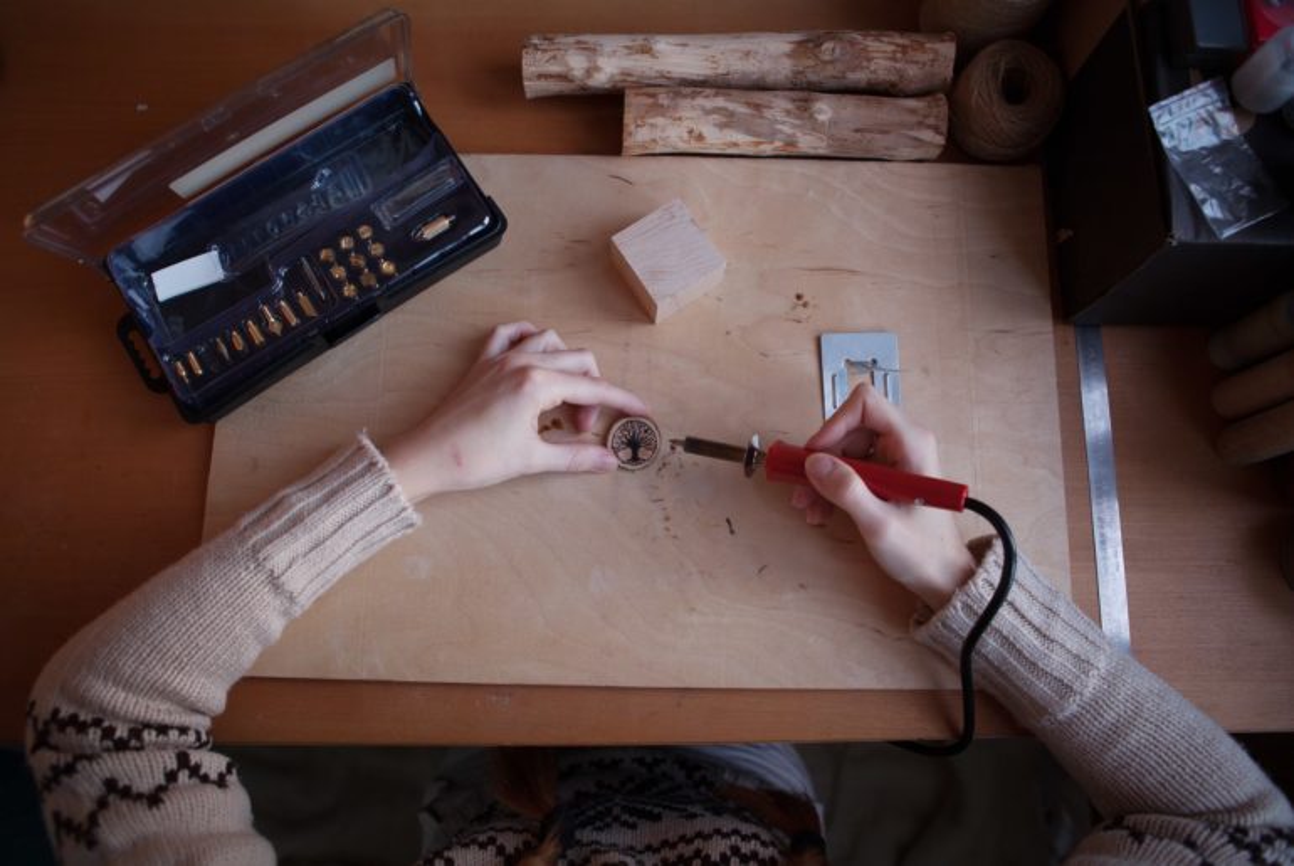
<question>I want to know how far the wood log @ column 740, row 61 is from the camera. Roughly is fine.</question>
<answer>75 cm</answer>
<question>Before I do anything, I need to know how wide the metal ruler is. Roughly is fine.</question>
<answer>2 cm</answer>
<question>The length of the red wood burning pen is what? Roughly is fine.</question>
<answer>18 cm</answer>
